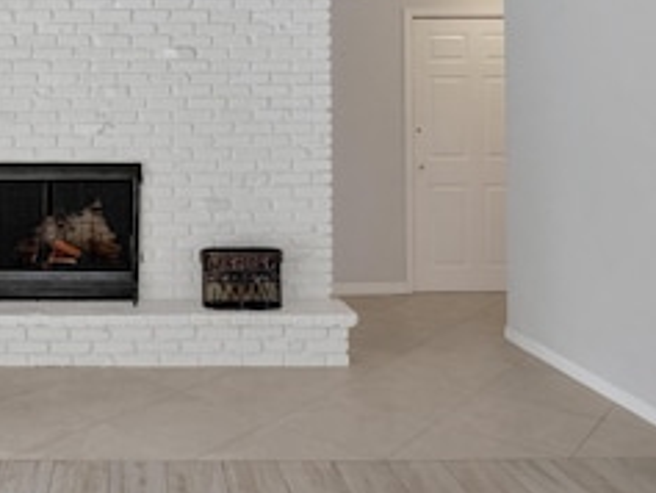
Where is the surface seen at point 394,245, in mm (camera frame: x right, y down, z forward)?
(432, -34, 6605)

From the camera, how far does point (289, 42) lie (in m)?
4.80

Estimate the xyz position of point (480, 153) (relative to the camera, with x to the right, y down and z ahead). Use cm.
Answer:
(106, -70, 671)

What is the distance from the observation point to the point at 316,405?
13.6 feet

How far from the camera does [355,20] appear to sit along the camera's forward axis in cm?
628

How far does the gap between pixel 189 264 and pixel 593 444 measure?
2.09 m

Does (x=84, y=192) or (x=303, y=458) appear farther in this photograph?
(x=84, y=192)

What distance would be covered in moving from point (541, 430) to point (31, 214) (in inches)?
106

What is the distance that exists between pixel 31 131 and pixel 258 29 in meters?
1.39

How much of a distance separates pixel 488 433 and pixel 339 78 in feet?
10.2

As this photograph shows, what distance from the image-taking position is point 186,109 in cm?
472

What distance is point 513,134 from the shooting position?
5.33 meters

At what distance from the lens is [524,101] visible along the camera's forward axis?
5175 mm

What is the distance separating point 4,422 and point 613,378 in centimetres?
277

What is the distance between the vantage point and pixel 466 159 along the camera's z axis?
6684mm

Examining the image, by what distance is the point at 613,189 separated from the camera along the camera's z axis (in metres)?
4.39

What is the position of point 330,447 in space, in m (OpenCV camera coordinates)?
(-0.02, 0.77, 3.65)

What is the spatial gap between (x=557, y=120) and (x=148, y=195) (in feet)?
7.15

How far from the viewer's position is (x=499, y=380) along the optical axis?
15.5 ft
